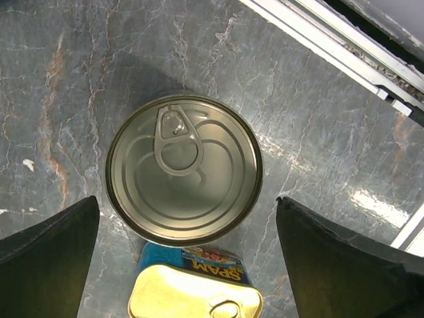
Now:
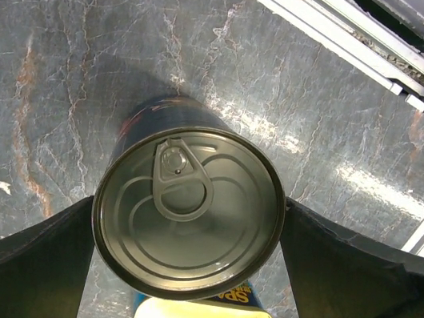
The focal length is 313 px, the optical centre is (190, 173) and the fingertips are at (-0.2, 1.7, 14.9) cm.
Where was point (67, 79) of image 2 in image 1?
[89, 72]
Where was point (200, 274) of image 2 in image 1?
[191, 225]
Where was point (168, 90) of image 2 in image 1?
[175, 85]
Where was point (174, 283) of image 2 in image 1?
[168, 232]
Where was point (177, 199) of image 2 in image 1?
[174, 156]
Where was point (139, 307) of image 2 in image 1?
[140, 274]
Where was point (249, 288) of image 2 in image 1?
[242, 270]
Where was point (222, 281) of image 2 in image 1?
[210, 234]
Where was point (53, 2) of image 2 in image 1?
[82, 7]
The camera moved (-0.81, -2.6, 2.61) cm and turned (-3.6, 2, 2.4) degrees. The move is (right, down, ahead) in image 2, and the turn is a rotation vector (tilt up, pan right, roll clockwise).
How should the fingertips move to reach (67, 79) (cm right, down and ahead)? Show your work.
Same point in image 1: (89, 72)
Lens distortion: small
Corrected for the turn = (89, 72) rotated by (3.6, -2, -2.4) degrees = (70, 53)
Shift in y = 53 - 79 = -26 px
Pixels from centre = 53 - 173 = -120 px
Depth = (focal length · move down - pixels from centre · move ahead) / shift = (313 · (-2.6) - (-120) · 2.61) / (-26) = (-813.8 - (-313.2)) / (-26) = -500.6 / (-26) = 19.3 cm
Right of the camera = (x - centre x) · depth / focal length = (67 - 190) · 19.3 / 313 = -7.6 cm
Down from the camera = (y - centre y) · depth / focal length = (79 - 173) · 19.3 / 313 = -5.8 cm
Offset = (right, down, depth) - fingertips = (-7.6, -5.8, 19.3) - (-0.2, 1.7, 14.9) = (-7.4, -7.5, 4.4) cm
Is that point where the fingertips would close? no
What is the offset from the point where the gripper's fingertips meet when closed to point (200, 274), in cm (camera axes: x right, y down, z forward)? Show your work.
Same point in image 1: (191, 225)
Lens distortion: small
Corrected for the turn = (191, 225) rotated by (3.6, -2, -2.4) degrees = (182, 205)
Shift in y = 205 - 274 = -69 px
Pixels from centre = 205 - 173 = 32 px
Depth = (focal length · move down - pixels from centre · move ahead) / shift = (313 · (-2.6) - 32 · 2.61) / (-69) = (-813.8 - 83.52) / (-69) = -897.32 / (-69) = 13.0 cm
Right of the camera = (x - centre x) · depth / focal length = (200 - 190) · 13.0 / 313 = 0.4 cm
Down from the camera = (y - centre y) · depth / focal length = (274 - 173) · 13.0 / 313 = 4.2 cm
Offset = (right, down, depth) - fingertips = (0.4, 4.2, 13.0) - (-0.2, 1.7, 14.9) = (0.6, 2.5, -1.9) cm
Is that point where the fingertips would close? maybe
